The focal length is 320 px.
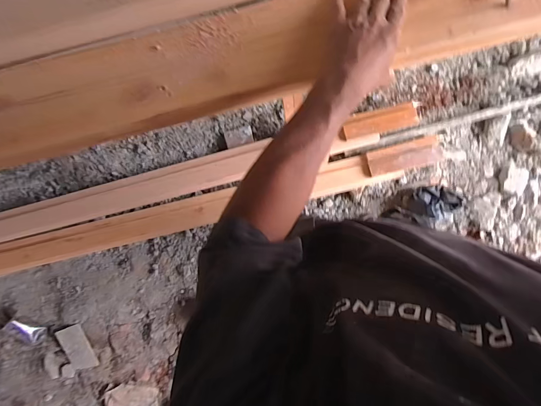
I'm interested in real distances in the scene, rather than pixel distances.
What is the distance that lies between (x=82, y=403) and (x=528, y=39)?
7.597 ft

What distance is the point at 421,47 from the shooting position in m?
0.380

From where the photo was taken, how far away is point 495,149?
1226 millimetres

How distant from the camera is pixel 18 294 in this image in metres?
1.394

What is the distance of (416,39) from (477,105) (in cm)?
105.9

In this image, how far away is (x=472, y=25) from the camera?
0.378 metres

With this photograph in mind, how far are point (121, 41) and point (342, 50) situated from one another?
0.272 meters

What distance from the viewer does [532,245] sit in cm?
120.8

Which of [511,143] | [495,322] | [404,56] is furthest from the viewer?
[511,143]

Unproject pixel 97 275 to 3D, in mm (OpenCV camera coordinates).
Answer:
(-713, 300, 1348)

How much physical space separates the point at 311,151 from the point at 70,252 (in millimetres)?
1342

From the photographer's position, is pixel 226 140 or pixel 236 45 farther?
pixel 226 140

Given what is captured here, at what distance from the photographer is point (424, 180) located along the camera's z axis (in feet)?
4.029

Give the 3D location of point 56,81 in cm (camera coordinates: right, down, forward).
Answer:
(-27.6, -15.6, 42.1)

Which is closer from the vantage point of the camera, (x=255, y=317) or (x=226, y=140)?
(x=255, y=317)

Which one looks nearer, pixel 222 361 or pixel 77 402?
pixel 222 361

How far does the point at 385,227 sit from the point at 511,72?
1.226 m

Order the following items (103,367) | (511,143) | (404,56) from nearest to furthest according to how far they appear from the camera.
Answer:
(404,56) → (511,143) → (103,367)

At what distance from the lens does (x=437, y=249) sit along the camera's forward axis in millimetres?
323

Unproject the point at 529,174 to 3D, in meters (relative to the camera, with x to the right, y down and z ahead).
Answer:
(0.977, -0.109, 1.195)

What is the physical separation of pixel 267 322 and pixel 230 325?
28 millimetres

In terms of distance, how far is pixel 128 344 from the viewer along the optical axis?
1392 mm

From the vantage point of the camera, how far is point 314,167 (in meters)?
0.345
